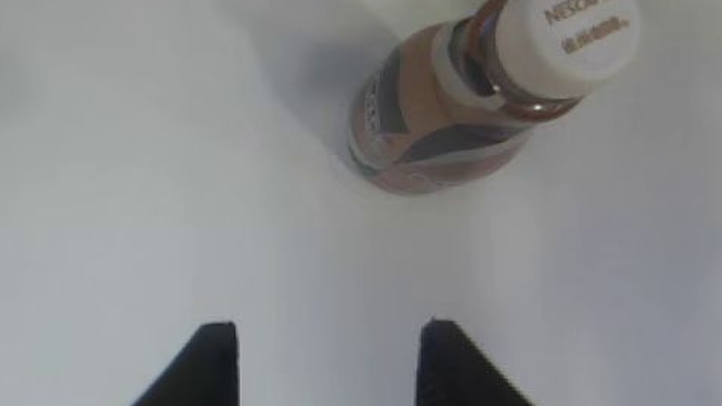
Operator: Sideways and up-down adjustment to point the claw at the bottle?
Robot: 4.0 cm right, 1.7 cm up
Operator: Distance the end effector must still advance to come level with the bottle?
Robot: ~11.5 cm
